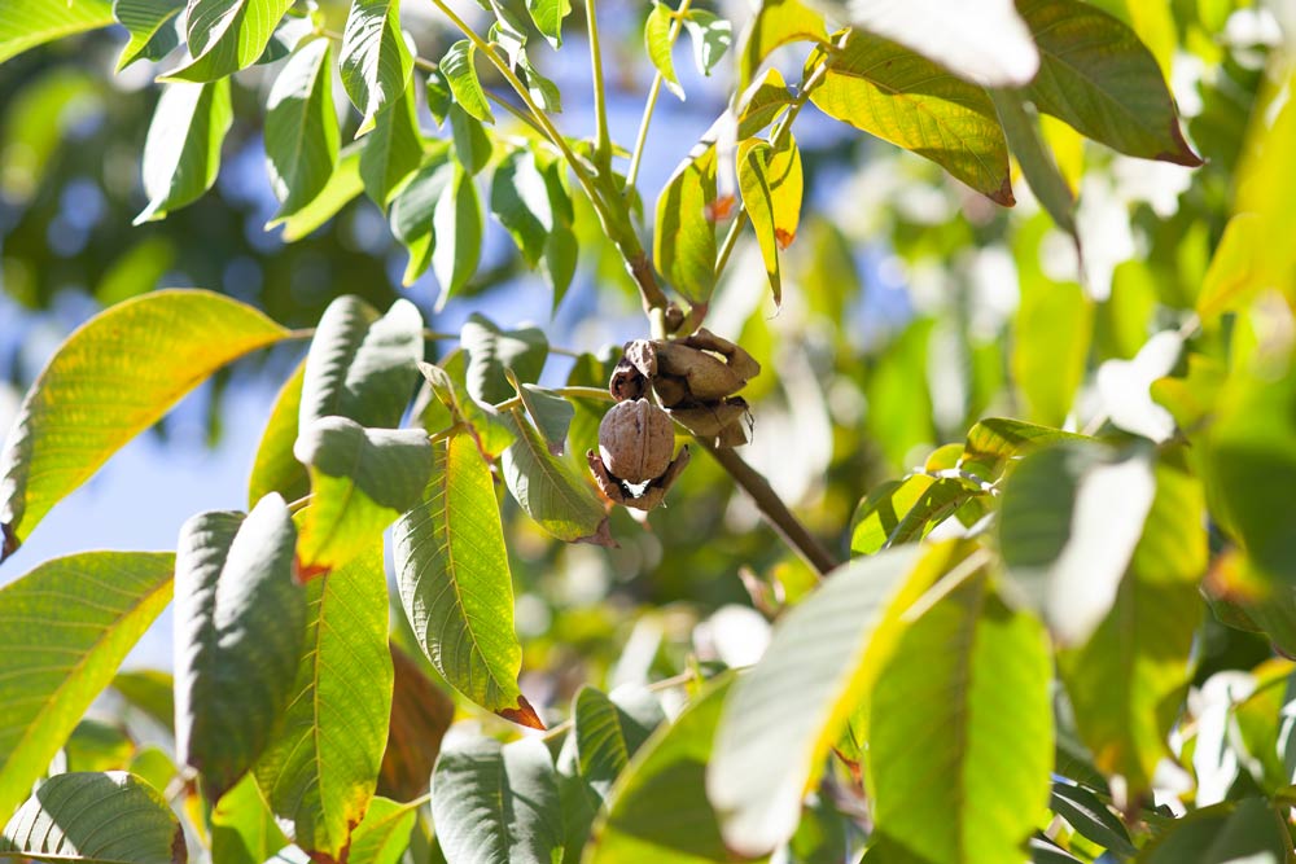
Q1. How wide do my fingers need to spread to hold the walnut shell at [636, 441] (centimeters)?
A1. Maybe 3.6 cm.

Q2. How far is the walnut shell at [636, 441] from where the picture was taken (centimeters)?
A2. Around 83.8 cm.

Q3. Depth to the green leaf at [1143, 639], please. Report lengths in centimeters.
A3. It's about 64.8 cm away.

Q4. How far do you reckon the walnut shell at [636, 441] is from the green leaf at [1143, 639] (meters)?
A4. ~0.277 m

